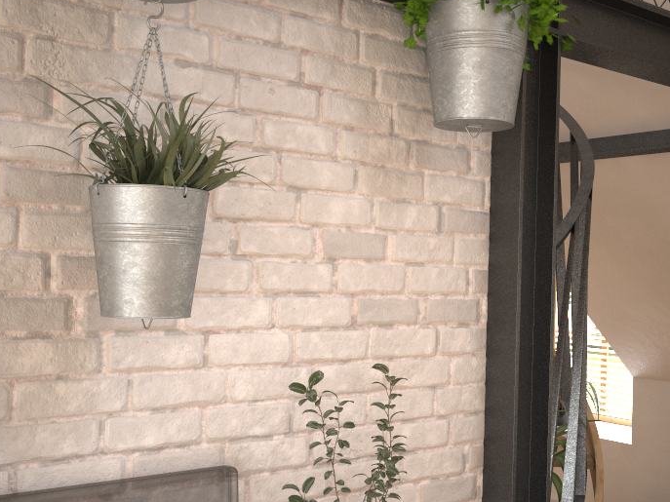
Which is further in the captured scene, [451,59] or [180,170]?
[451,59]

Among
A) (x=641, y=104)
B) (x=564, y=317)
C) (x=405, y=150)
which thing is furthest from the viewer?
(x=641, y=104)

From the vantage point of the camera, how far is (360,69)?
187cm

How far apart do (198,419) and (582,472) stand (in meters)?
1.70

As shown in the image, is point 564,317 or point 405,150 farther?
point 564,317

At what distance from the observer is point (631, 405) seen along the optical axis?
21.3 ft

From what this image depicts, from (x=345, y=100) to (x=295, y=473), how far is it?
2.58ft

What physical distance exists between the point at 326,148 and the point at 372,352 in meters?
0.45

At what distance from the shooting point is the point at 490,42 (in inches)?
68.3

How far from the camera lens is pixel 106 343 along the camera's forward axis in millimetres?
1532

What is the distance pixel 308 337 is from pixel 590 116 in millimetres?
2792

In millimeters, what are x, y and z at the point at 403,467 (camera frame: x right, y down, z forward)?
(155, 489, 1941)

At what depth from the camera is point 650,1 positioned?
3.42 meters

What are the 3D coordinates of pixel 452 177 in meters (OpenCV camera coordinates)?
(0.28, -0.17, 2.03)

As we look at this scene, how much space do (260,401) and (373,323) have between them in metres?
0.32

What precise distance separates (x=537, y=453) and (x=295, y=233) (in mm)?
868

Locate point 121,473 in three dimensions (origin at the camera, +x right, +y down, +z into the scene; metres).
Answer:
(-0.38, 0.40, 1.54)

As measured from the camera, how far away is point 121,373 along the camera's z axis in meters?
1.55

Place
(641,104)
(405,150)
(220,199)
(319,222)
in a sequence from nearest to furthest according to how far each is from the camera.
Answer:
(220,199) → (319,222) → (405,150) → (641,104)

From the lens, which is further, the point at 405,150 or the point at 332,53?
the point at 405,150

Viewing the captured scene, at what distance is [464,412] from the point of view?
2.06 m

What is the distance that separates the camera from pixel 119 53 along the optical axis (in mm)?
1548

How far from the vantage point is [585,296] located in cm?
278
